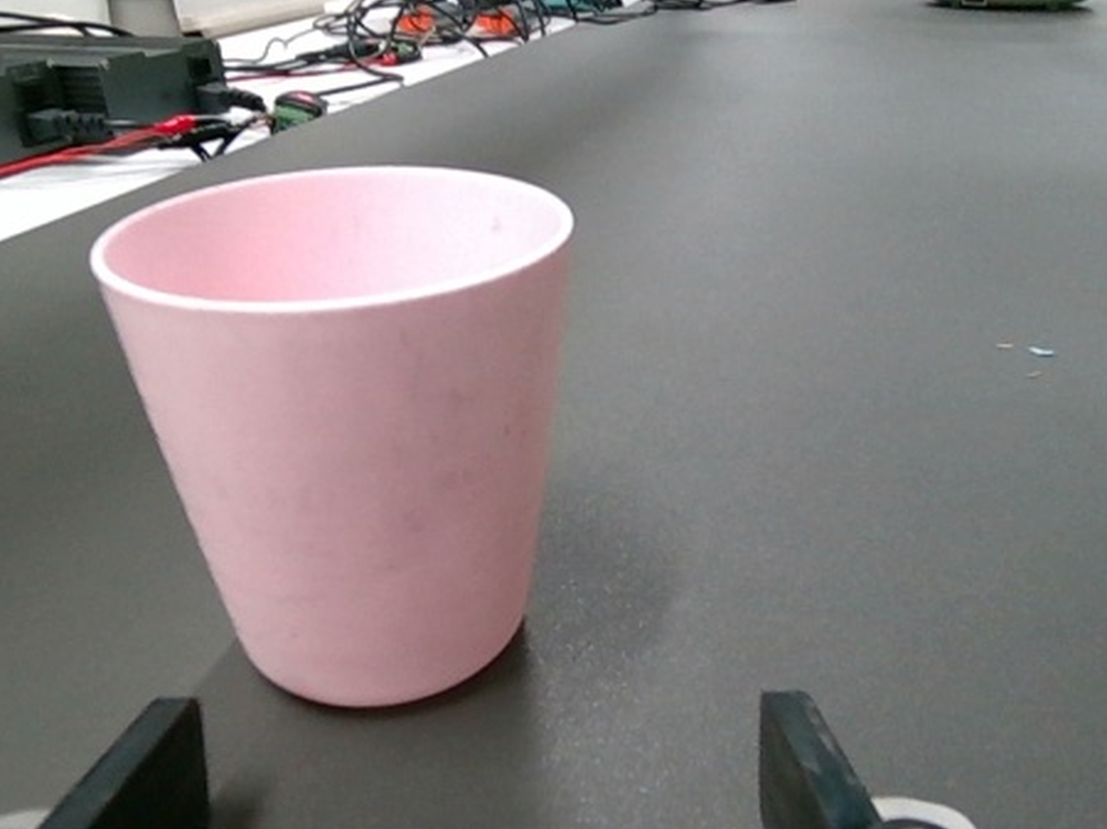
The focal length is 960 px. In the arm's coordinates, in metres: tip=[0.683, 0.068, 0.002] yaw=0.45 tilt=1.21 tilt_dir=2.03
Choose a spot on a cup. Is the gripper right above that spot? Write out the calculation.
Cup: at (345, 429)
Where the gripper would land: (489, 762)
Offset right in the image ≈ -0.016 m
Offset up in the image ≈ 0.000 m
Image right, in the arm's axes = (cos(yaw), sin(yaw)) = (cos(0.45), sin(0.45)) = (0.900, 0.435)
Image up, in the arm's axes = (-sin(yaw), cos(yaw)) = (-0.435, 0.900)
Move = offset right × image right + offset up × image up = -0.016 × (0.900, 0.435) + 0.000 × (-0.435, 0.900) = (-0.014, -0.007) m
Target = tip + move = (0.683, 0.068) + (-0.014, -0.007) = (0.669, 0.061) m
Distance to move = √((-0.014)² + (-0.007)²) = 0.016 m
Lined up (within 0.02 m)? 0.016 < 0.02, so yes
